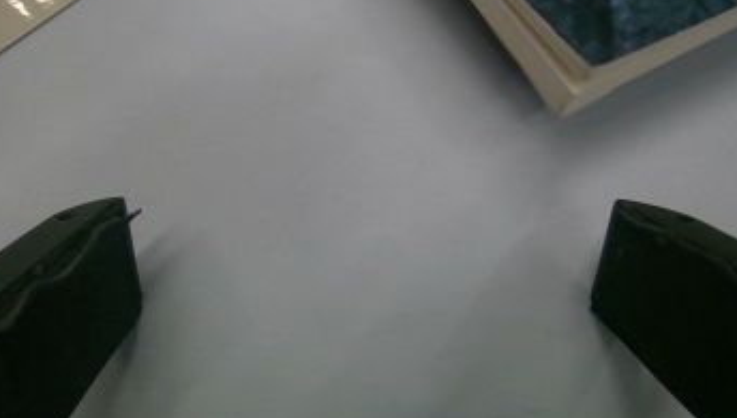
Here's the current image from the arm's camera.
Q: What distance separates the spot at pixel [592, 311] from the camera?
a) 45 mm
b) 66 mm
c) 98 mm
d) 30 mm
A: c
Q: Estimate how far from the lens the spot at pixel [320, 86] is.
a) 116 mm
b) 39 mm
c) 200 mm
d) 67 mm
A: a
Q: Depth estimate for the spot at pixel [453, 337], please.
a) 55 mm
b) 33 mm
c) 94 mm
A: c
